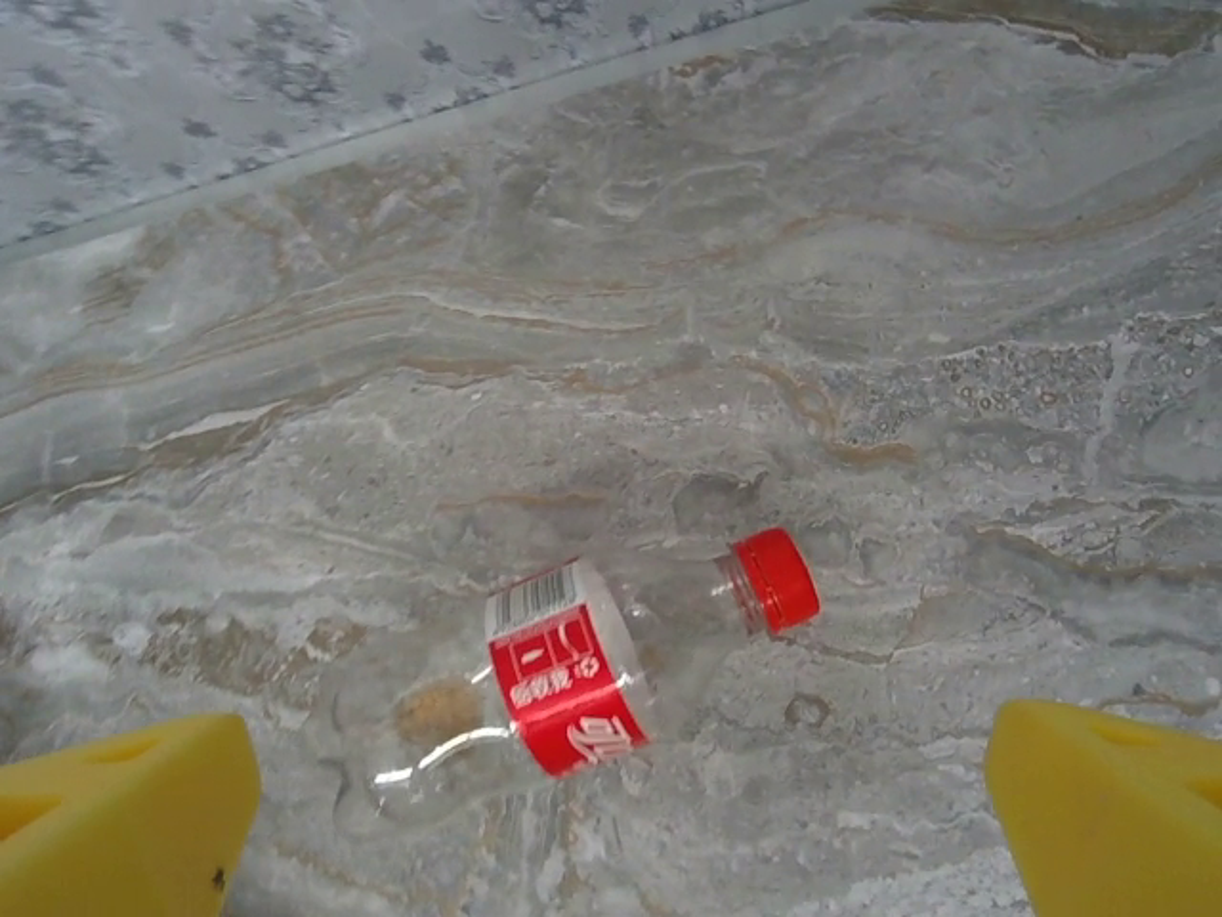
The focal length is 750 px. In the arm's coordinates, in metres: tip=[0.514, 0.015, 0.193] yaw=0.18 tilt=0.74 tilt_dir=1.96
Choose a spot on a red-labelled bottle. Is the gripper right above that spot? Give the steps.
Red-labelled bottle: at (573, 690)
Where the gripper would land: (713, 696)
Error right in the image ~ -0.034 m
Error up in the image ~ 0.003 m
Image right, in the arm's axes = (cos(yaw), sin(yaw)) = (cos(0.18), sin(0.18)) = (0.984, 0.179)
Image up, in the arm's axes = (-sin(yaw), cos(yaw)) = (-0.179, 0.984)
Move = error right * image right + error up * image up = -0.034 * (0.984, 0.179) + 0.003 * (-0.179, 0.984) = (-0.034, -0.003) m
New position = tip + move = (0.514, 0.015) + (-0.034, -0.003) = (0.480, 0.012) m
Length of the move = sqrt((-0.034)**2 + (-0.003)**2) = 0.034 m
Lined up (within 0.02 m)? 0.034 >= 0.02, so no
